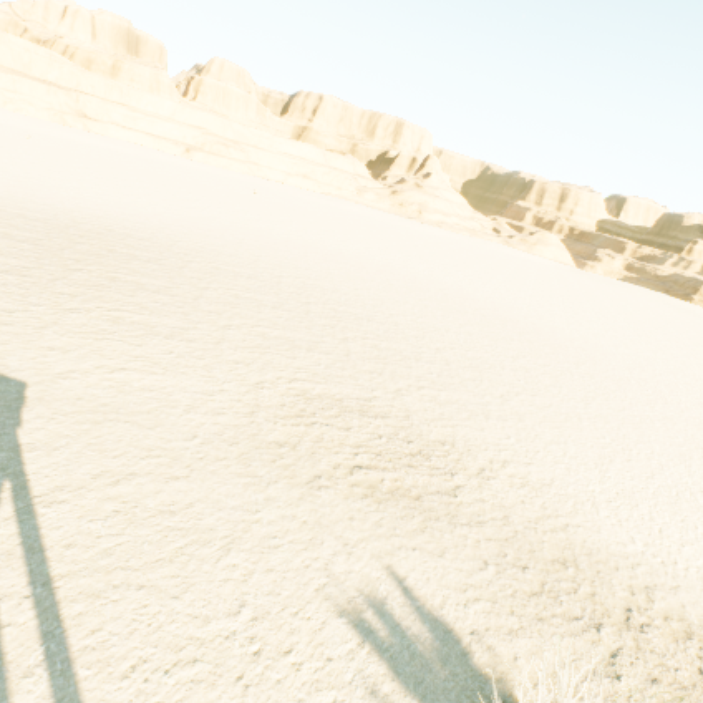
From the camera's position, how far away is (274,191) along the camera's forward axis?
7169cm

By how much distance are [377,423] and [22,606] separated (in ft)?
23.3

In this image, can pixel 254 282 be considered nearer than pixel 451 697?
No

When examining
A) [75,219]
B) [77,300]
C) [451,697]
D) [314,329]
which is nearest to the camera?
[451,697]

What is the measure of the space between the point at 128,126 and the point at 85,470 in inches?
3389

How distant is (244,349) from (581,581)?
30.6 feet

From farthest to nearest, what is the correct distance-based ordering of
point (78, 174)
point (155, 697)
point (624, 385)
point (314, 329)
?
point (78, 174)
point (624, 385)
point (314, 329)
point (155, 697)

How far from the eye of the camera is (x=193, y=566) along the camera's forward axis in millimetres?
7062

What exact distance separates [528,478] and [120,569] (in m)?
7.80

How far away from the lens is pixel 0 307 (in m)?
12.9

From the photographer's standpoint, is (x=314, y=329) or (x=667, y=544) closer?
(x=667, y=544)

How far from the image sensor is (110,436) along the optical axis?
9.20 m

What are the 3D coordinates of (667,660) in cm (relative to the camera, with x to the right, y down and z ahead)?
(433, 416, 728)

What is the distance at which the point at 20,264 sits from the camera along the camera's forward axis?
16.1 meters

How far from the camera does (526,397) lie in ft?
53.6

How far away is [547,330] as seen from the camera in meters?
28.0

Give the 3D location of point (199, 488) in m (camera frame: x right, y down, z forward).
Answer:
(-2.18, 1.96, 8.49)

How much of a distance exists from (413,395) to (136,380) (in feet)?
21.6

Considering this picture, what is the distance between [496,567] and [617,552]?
109 inches

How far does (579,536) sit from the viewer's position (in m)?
9.64

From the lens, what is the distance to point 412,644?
6661mm

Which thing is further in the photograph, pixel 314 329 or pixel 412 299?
pixel 412 299

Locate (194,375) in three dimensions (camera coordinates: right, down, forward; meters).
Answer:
(-3.28, 0.44, 12.04)
